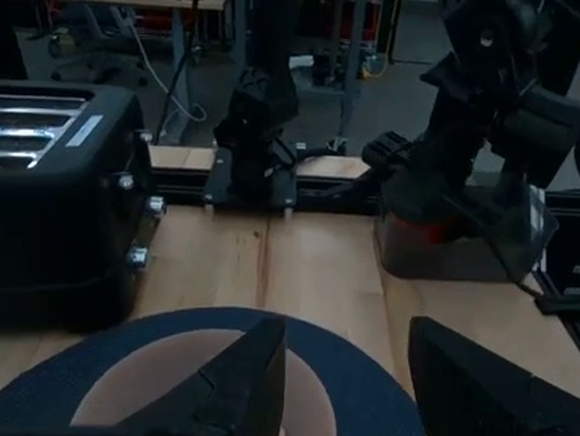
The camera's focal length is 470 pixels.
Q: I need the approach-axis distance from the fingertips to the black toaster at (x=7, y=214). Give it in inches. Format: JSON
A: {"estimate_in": 10.4}
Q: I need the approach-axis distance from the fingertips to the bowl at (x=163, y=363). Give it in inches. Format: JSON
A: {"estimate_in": 8.5}
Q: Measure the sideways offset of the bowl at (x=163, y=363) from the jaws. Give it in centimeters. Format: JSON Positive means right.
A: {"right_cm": -12.7}
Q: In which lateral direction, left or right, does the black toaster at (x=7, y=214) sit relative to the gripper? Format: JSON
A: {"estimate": "left"}
